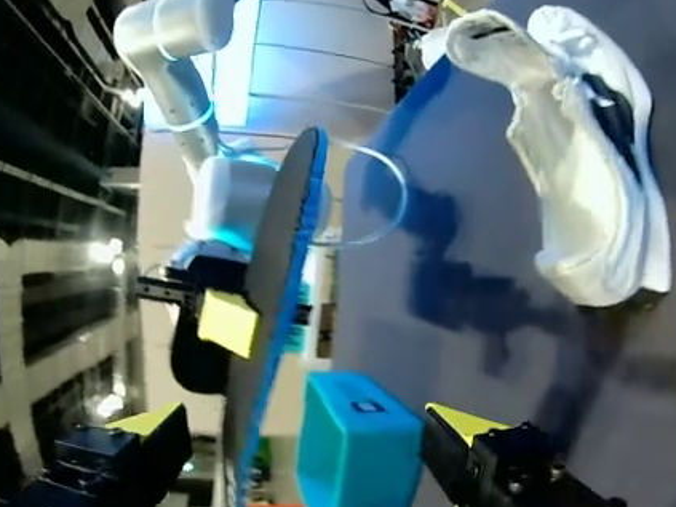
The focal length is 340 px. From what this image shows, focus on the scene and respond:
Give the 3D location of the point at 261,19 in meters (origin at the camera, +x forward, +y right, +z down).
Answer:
(2.192, -0.557, -1.892)

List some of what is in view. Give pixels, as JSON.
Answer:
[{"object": "insole", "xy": [278, 251]}]

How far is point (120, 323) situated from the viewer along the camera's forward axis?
224.45 inches

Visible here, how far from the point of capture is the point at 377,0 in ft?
6.96

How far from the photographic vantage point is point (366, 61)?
2427 millimetres

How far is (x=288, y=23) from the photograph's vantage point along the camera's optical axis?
7.382ft

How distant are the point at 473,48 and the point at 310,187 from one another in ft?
0.63

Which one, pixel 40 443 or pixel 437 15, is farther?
pixel 40 443

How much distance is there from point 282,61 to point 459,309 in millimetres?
2428

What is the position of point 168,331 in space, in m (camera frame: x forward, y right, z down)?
(2.323, -1.303, 0.592)

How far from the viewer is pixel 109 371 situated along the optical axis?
5.37 meters

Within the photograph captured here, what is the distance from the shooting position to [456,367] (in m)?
0.44

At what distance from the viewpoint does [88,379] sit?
15.622 feet

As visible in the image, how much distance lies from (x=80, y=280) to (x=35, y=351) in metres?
1.56

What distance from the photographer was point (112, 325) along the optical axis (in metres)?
5.48

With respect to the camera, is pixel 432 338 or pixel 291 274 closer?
pixel 291 274

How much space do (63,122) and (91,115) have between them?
713mm

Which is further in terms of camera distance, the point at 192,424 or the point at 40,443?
the point at 40,443
